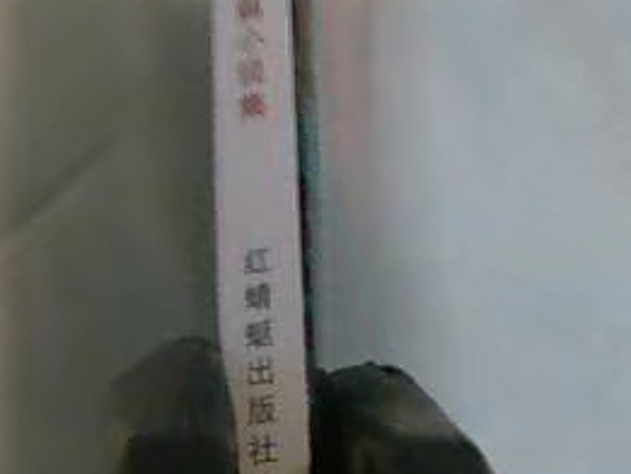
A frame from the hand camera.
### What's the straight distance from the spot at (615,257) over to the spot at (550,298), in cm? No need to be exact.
4

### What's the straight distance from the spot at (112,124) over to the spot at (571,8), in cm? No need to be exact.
20

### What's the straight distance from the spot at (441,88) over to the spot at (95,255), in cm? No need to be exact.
14

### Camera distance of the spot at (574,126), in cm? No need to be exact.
34

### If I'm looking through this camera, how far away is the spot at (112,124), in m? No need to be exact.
0.25

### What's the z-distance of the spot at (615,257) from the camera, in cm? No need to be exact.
31

